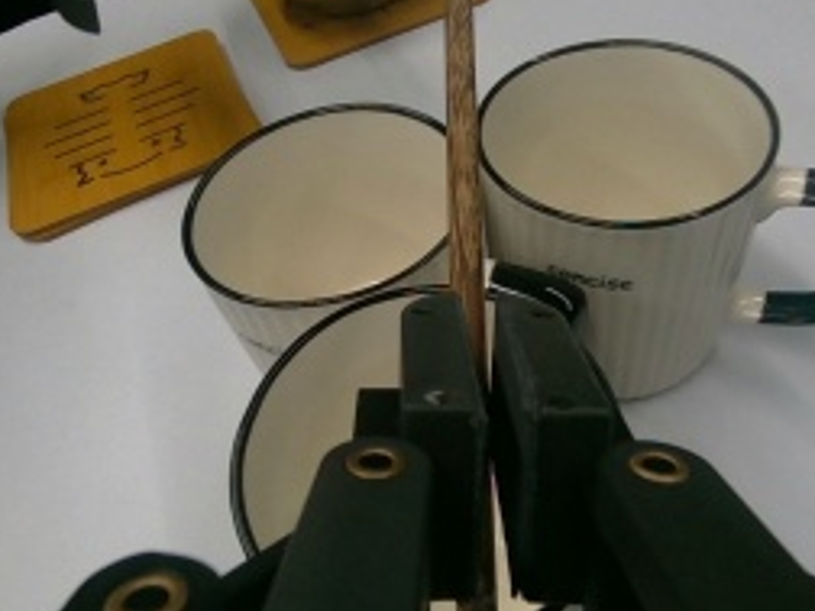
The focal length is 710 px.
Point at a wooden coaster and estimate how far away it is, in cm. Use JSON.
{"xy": [124, 130], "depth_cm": 40.6}
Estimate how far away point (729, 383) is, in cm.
25.6
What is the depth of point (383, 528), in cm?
6.0
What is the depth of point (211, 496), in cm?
26.2
